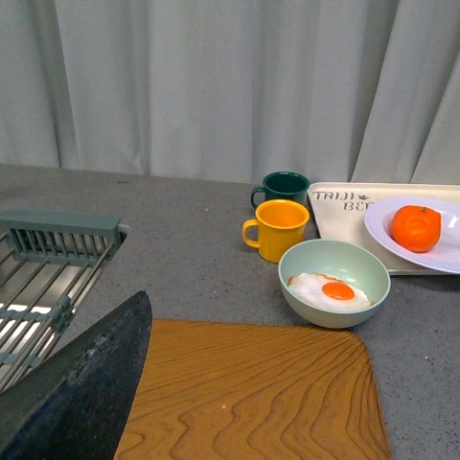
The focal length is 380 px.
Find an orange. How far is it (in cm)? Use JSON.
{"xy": [417, 224], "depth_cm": 56.5}
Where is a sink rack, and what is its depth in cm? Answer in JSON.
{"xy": [55, 254], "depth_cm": 64.7}
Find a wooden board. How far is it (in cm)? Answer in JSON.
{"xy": [244, 392], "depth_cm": 36.9}
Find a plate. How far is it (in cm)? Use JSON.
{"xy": [459, 254], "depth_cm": 59.4}
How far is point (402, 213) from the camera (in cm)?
59.1
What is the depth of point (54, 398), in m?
0.06
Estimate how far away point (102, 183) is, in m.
0.74
